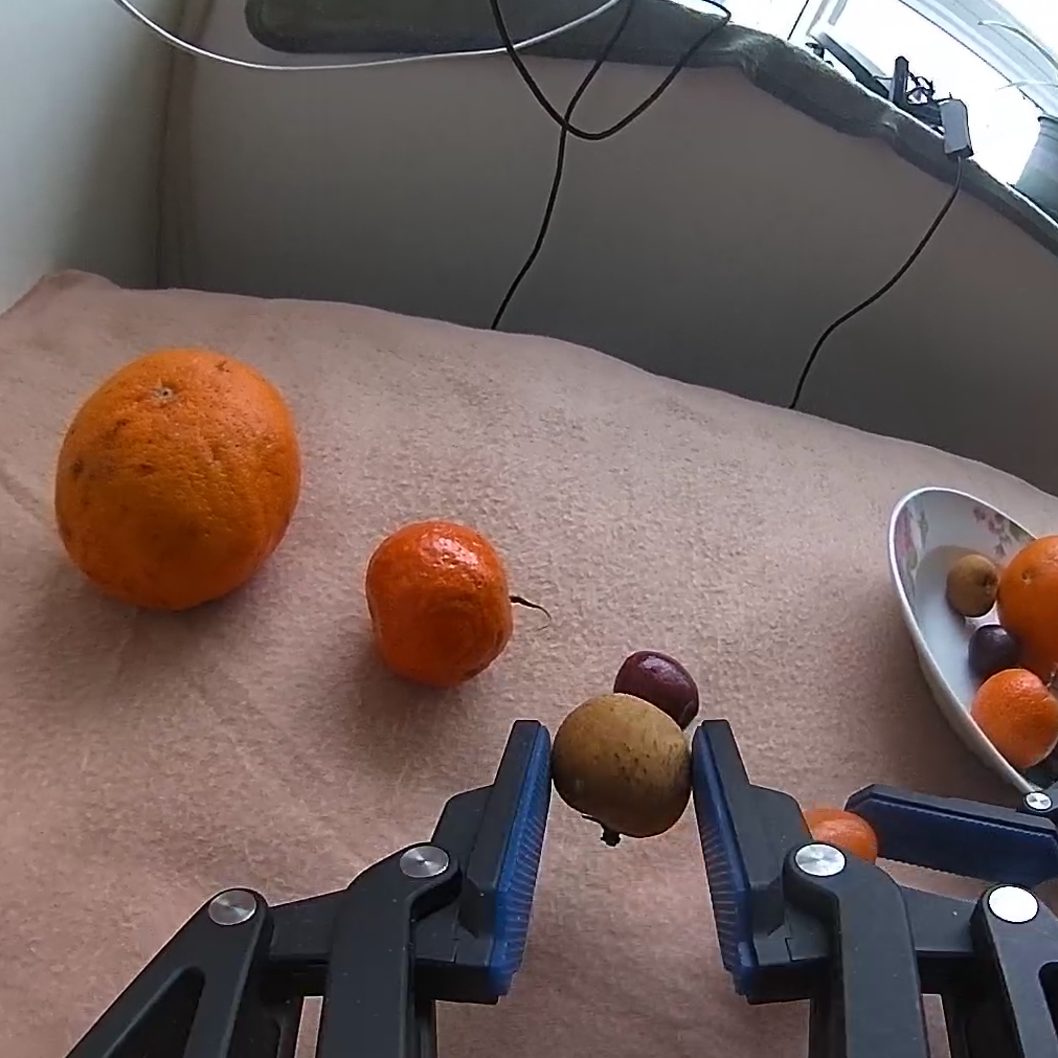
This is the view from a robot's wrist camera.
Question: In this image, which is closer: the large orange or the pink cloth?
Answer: large orange

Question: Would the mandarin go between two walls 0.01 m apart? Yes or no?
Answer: no

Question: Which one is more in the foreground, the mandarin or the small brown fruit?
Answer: small brown fruit

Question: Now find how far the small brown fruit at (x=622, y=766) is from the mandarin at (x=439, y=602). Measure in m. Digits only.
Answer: 0.058

